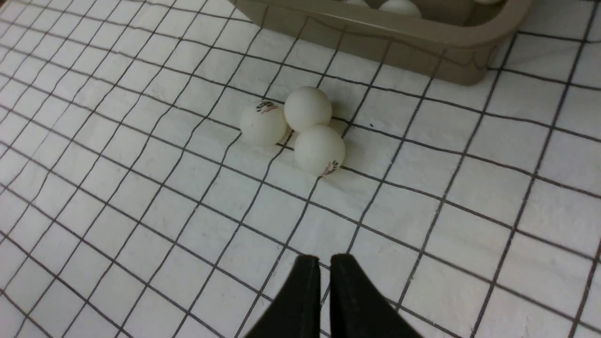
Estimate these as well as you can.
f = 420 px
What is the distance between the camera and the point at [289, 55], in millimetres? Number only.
406
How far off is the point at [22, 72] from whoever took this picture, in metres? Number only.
0.452
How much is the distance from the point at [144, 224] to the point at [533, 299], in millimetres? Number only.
292
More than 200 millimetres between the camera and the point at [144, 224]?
yes
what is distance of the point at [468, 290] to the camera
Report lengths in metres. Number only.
0.286
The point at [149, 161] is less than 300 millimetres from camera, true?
no
